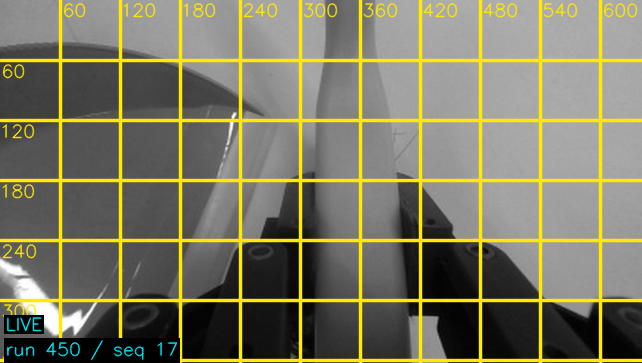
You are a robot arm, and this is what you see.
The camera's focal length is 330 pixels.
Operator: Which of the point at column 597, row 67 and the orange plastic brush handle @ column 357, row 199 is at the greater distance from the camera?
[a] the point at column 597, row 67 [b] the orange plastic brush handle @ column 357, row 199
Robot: [a] the point at column 597, row 67
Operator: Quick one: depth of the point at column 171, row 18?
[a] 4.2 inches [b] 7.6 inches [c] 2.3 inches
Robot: [b] 7.6 inches
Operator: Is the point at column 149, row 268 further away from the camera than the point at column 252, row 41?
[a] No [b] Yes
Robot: [a] No
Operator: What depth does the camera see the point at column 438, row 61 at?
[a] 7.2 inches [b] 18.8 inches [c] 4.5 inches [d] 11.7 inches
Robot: [a] 7.2 inches
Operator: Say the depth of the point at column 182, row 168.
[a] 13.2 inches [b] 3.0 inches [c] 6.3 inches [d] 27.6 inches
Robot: [c] 6.3 inches
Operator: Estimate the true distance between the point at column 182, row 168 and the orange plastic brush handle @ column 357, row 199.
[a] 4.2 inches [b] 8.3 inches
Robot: [a] 4.2 inches
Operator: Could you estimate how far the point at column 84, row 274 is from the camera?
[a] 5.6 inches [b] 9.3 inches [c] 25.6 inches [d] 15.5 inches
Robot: [a] 5.6 inches
